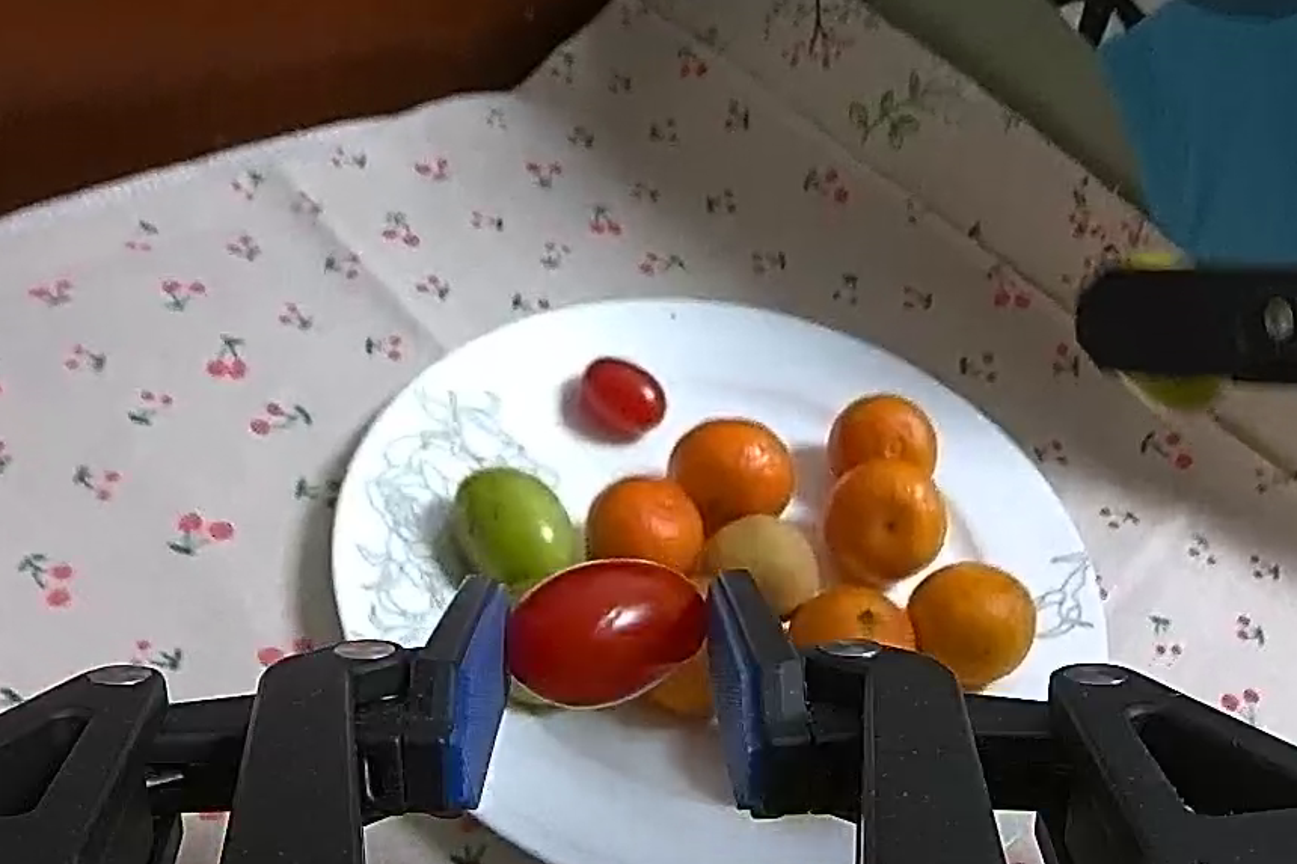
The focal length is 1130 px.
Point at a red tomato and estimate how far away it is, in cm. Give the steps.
Position in the image: (607, 634)
Edges: (606, 560), (606, 704)
Apparent size = 704 - 560 = 144 px
True size: about 1.9 cm
Depth = focal length * true size / apparent size = 1130 * 1.9 / 144 = 14.9 cm
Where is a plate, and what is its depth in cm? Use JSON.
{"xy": [616, 858], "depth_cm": 21.3}
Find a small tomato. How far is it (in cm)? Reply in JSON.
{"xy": [623, 397], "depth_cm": 31.9}
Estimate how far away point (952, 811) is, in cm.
7.3
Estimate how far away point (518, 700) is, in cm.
24.6
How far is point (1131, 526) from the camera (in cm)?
32.7
